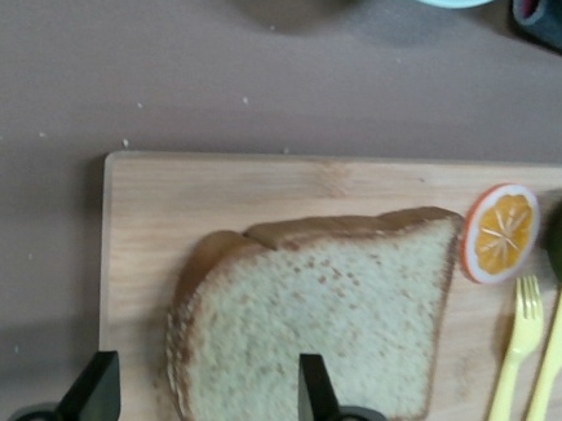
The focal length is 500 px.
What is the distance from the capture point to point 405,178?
0.828 ft

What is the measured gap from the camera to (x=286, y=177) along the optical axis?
0.221 m

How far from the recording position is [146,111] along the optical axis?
0.198 m

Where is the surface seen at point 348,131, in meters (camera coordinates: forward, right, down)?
(0.246, 0.032, -0.039)

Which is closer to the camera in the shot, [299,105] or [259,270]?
[259,270]

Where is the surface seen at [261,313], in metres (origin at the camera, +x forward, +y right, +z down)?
(0.215, -0.009, 0.044)

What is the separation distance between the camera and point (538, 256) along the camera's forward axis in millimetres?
310

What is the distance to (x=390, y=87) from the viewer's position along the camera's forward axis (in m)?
0.251

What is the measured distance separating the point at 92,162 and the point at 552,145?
0.892 feet

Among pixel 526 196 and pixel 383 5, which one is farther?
pixel 526 196

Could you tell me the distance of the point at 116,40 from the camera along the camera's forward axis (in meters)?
0.186

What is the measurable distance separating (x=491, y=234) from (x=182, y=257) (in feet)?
0.574

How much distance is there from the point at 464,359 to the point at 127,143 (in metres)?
0.235

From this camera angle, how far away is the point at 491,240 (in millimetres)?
286

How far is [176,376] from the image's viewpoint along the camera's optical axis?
205 millimetres

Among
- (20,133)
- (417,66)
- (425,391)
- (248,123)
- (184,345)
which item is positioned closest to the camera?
(20,133)

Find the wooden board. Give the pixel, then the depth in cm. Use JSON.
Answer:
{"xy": [216, 195], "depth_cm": 20.8}

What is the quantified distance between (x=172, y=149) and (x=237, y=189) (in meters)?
0.032
